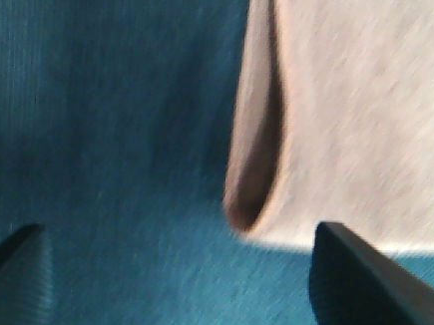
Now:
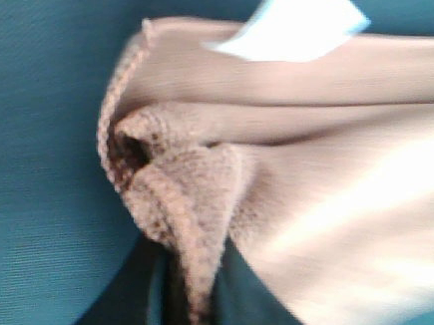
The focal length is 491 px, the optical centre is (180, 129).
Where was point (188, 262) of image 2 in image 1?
moved
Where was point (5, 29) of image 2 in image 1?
out of view
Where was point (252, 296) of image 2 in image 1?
on the gripper
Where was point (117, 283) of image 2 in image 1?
on the gripper
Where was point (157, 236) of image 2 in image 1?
on the gripper
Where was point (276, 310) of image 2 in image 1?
on the gripper
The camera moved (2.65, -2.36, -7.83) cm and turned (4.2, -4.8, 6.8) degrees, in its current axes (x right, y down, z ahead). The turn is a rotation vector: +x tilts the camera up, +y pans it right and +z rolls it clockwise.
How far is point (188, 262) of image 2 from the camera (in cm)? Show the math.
In image 1: it moved, so can't triangulate
Estimated depth ≈ 9.5 cm
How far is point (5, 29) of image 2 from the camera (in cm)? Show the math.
In image 1: out of view, so can't triangulate
Estimated depth ≈ 21.1 cm
